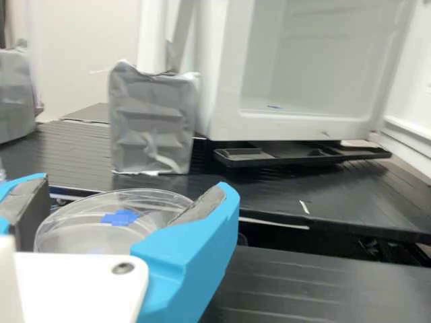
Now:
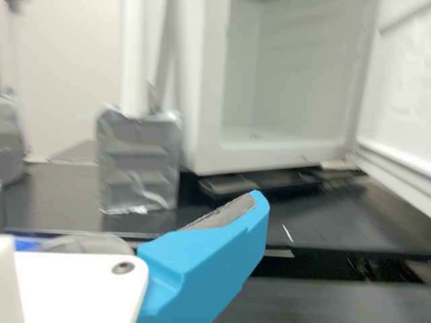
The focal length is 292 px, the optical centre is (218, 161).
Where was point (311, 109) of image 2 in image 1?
[336, 81]
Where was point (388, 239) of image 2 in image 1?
[407, 221]
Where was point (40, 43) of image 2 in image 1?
out of view
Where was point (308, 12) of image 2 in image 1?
out of view
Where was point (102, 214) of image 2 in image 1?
[113, 174]
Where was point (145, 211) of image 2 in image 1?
[156, 174]
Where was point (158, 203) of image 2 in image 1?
[171, 167]
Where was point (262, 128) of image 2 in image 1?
[281, 100]
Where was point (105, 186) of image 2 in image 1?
[117, 146]
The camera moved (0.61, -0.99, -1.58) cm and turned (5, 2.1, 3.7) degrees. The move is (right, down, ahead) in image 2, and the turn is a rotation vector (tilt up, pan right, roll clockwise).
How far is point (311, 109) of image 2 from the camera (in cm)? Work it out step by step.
In image 1: (336, 81)
Lens distortion: small
Without the rotation = (336, 81) rotated by (-5, -2.1, -3.7) degrees = (317, 102)
Parallax in y = 102 - 109 = -7 px, too small to triangulate
Estimated depth ≈ 58.2 cm
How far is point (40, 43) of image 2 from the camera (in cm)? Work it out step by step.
In image 1: out of view, so can't triangulate
Estimated depth ≈ 109.2 cm
